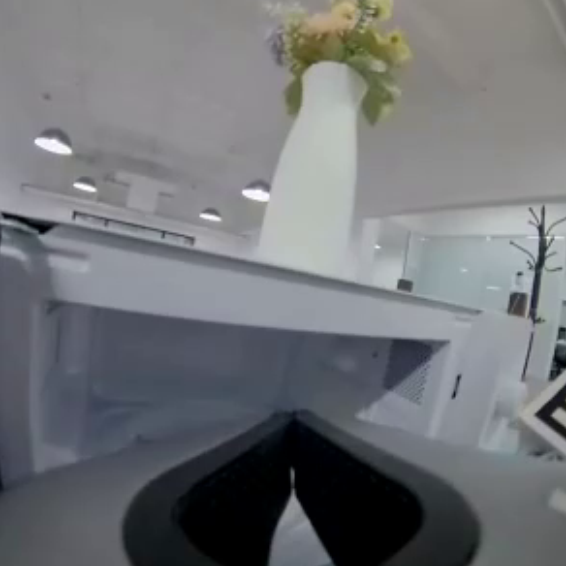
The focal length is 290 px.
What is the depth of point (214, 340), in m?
0.41
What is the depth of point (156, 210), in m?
5.97
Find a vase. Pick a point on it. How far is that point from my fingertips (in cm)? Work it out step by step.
Where the fingertips would meet: pixel (302, 408), depth ≈ 11.0 cm
Vase: pixel (309, 216), depth ≈ 28.0 cm
Ahead = object depth - fingertip depth = 28.0 - 11.0 = 17.0 cm
Right of the fingertips ≈ 1.8 cm
Down from the fingertips ≈ -11.0 cm
Total distance = sqrt(ahead^2 + right^2 + down^2) = sqrt(17.0^2 + 1.8^2 + (-11.0)^2) = 20.3 cm
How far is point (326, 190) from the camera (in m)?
0.28
